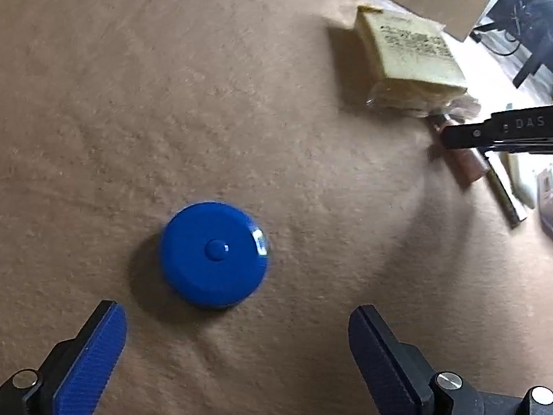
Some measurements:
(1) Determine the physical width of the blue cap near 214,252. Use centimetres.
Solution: I'd put it at 4.9 centimetres.
